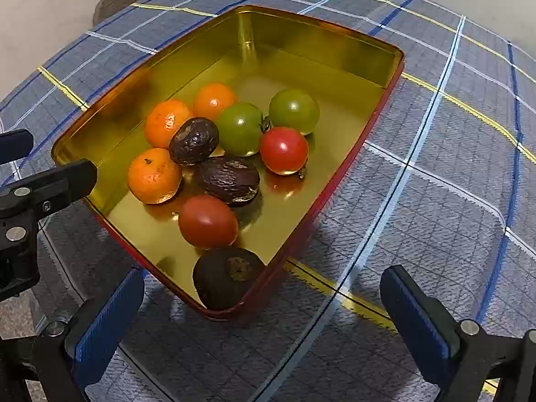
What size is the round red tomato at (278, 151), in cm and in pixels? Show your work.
Physical size ≈ 3.1 cm
Opposite edges: (259, 151), (308, 151)
Apparent size = 308 - 259 = 49 px
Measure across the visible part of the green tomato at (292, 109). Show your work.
Physical size ≈ 3.6 cm
Opposite edges: (270, 103), (319, 117)
Apparent size = sqrt((319 - 270)^2 + (117 - 103)^2) = 51 px
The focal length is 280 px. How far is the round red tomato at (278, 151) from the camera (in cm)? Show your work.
Distance from the camera = focal length * physical size / apparent size = 280 * 3.1 / 49 = 17.7 cm
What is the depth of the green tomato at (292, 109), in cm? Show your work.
Distance from the camera = focal length * physical size / apparent size = 280 * 3.6 / 51 = 19.8 cm
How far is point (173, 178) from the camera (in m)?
0.174
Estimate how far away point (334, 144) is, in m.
0.204
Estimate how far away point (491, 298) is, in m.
0.129
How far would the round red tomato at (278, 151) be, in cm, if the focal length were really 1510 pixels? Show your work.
Distance from the camera = focal length * physical size / apparent size = 1510 * 3.1 / 49 = 95.5 cm
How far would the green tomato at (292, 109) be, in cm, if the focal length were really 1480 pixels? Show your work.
Distance from the camera = focal length * physical size / apparent size = 1480 * 3.6 / 51 = 104.5 cm
